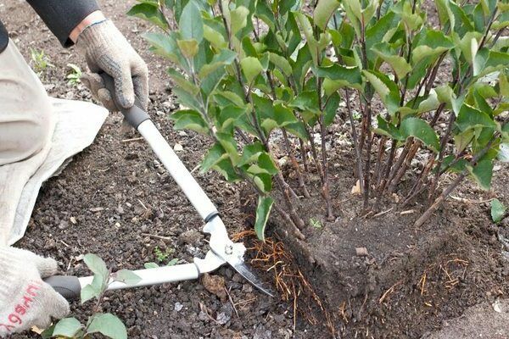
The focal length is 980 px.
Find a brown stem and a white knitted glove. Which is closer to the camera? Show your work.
Brown stem: at (355, 143), depth ≈ 178.0 cm
White knitted glove: at (114, 64), depth ≈ 207.4 cm
Depths: 178.0 < 207.4
Closer: brown stem
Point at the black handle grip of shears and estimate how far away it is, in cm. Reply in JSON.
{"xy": [129, 113], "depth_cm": 201.5}
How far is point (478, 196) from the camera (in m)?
2.046
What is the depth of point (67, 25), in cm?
214.0
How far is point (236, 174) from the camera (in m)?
1.640
